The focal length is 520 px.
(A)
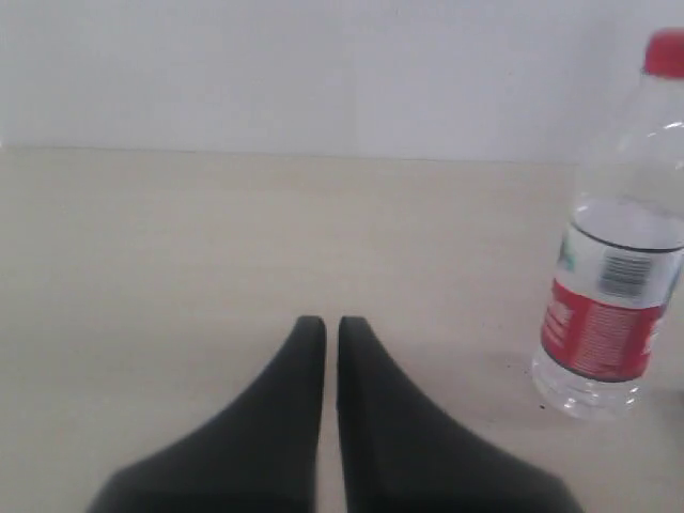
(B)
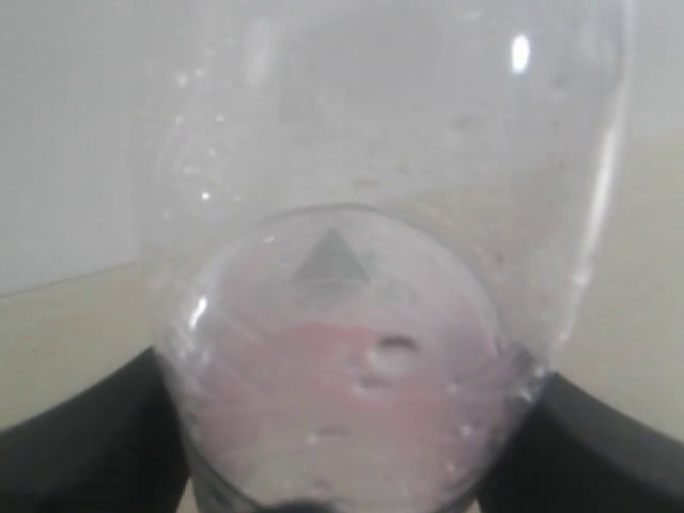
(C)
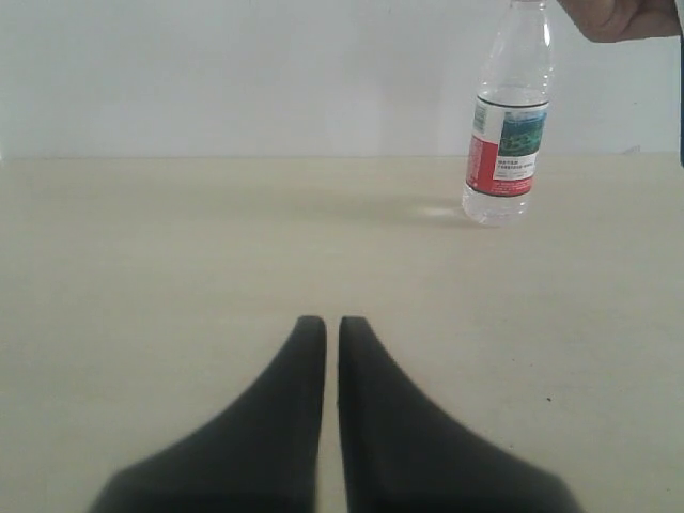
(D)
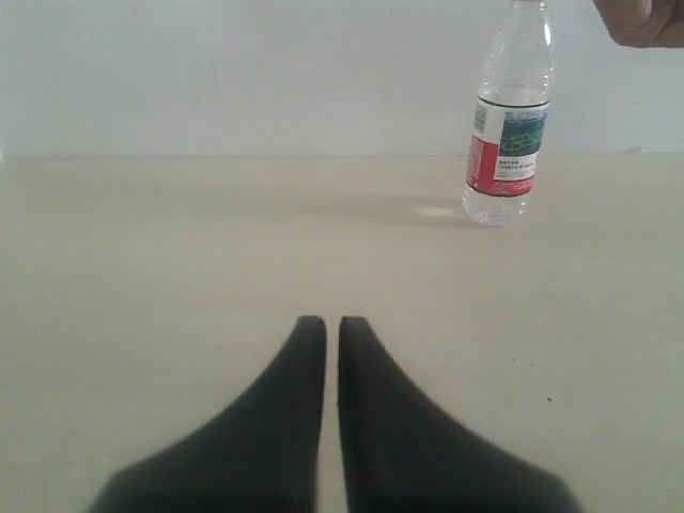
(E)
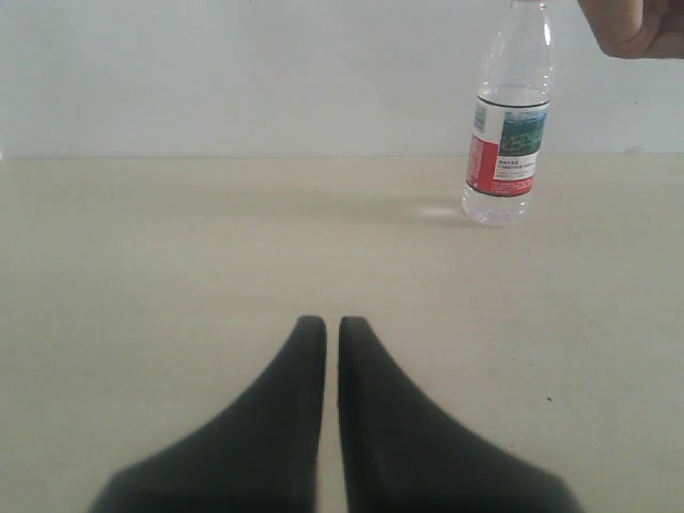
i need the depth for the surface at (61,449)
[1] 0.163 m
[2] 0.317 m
[2] 0.317 m
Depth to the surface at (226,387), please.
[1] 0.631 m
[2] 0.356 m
[2] 0.356 m
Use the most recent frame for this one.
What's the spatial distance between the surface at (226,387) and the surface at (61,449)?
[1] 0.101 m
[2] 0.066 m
[1] 0.101 m
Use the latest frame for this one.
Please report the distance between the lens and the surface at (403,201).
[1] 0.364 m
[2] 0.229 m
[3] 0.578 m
[3] 0.578 m
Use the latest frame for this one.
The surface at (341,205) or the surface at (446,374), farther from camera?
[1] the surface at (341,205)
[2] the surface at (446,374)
[1] the surface at (341,205)
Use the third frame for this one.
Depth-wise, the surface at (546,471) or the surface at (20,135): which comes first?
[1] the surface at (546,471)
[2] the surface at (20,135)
[1] the surface at (546,471)
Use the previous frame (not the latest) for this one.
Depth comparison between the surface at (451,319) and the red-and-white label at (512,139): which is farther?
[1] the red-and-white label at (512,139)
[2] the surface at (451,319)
[1] the red-and-white label at (512,139)
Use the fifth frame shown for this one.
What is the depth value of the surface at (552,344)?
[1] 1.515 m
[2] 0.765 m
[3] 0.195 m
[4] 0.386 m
[4] 0.386 m
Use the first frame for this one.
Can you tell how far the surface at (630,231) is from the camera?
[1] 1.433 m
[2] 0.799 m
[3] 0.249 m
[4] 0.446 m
[3] 0.249 m
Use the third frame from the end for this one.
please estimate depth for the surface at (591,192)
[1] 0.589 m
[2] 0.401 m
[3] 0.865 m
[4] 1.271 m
[1] 0.589 m
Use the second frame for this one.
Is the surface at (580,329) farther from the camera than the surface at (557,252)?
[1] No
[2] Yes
[1] No
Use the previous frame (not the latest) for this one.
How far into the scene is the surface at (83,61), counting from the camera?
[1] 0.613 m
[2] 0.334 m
[1] 0.613 m
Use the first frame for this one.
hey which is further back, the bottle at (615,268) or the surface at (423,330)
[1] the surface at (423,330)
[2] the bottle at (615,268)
[1] the surface at (423,330)
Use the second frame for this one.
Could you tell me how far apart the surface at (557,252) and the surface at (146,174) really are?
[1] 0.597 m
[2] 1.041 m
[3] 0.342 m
[3] 0.342 m
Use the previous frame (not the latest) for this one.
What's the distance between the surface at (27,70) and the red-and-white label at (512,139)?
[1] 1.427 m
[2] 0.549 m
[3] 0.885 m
[2] 0.549 m
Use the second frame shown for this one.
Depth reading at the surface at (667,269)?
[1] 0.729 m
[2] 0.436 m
[2] 0.436 m
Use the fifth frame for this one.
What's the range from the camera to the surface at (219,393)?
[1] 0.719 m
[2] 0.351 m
[2] 0.351 m
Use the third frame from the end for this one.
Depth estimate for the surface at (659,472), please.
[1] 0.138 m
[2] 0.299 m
[2] 0.299 m
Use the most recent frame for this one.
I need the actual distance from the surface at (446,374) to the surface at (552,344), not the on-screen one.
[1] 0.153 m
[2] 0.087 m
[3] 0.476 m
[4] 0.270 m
[2] 0.087 m
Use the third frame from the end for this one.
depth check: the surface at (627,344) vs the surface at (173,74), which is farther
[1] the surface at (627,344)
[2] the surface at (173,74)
[2] the surface at (173,74)
